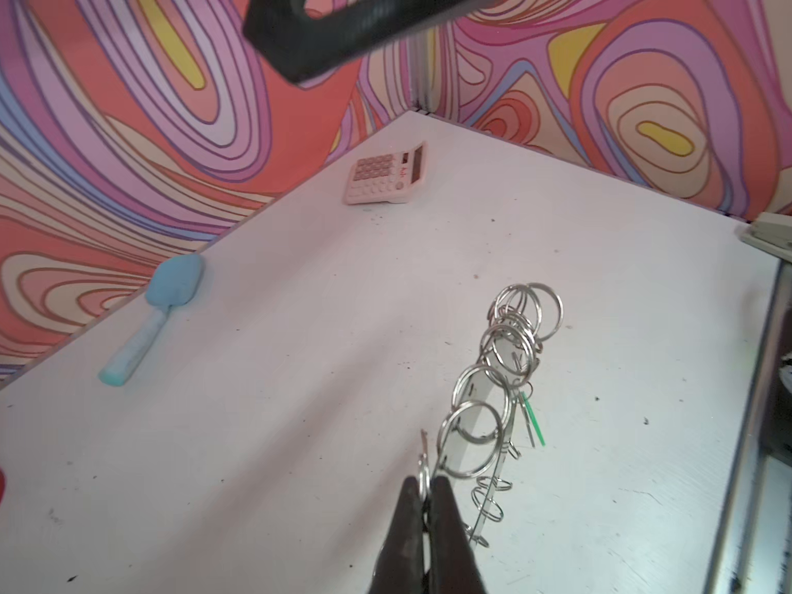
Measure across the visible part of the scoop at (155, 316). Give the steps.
Physical size ≈ 19.7 cm
Endpoints: (117, 386), (190, 254)
Apparent size = √((190 − 117)² + (386 − 254)²) = 151 px
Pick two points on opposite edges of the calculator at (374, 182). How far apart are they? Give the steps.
Physical size ≈ 14.4 cm
Endpoints: (346, 190), (425, 169)
Apparent size = √((425 − 346)² + (190 − 169)²) = 82 px
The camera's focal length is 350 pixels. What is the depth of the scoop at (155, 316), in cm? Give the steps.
Depth = focal length × physical size ÷ apparent size = 350 × 19.7 ÷ 151 = 45.7 cm
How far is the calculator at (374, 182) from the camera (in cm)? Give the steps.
Depth = focal length × physical size ÷ apparent size = 350 × 14.4 ÷ 82 = 61.5 cm
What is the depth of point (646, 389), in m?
0.377
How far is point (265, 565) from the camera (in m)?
0.305
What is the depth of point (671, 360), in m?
0.395
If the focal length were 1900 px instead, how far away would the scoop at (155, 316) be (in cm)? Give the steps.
Depth = focal length × physical size ÷ apparent size = 1900 × 19.7 ÷ 151 = 247.9 cm
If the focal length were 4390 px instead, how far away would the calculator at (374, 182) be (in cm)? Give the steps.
Depth = focal length × physical size ÷ apparent size = 4390 × 14.4 ÷ 82 = 770.9 cm
